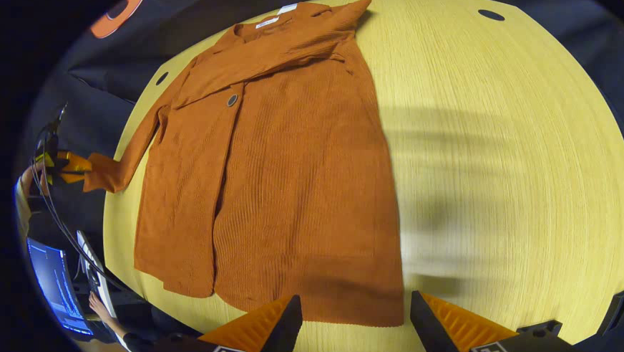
> Range to the rust-orange ribbed knit garment at pixel [297, 181]? (in mm) Just the number.
234
> If you stretched a string from the spot at [421, 113] straight to the rust-orange ribbed knit garment at pixel [297, 181], how long would it be? (in mm) Just the number.
155
> distance camera the pale yellow wooden table at pixel [511, 174]
(in mm) Just the number.
162
> I want to know how far the spot at [230, 99] is from the camera. (in mm) Just the number.
319
> Is the spot at [481, 309] more in the foreground than the spot at [421, 113]? Yes or no?
yes
> How far are the spot at [478, 292] and the pale yellow wooden table at pixel [511, 174] from each other? (in mm) Just the number.
135
> how far is it the spot at [230, 99] to the spot at [237, 193]
(in mm) Just the number.
172
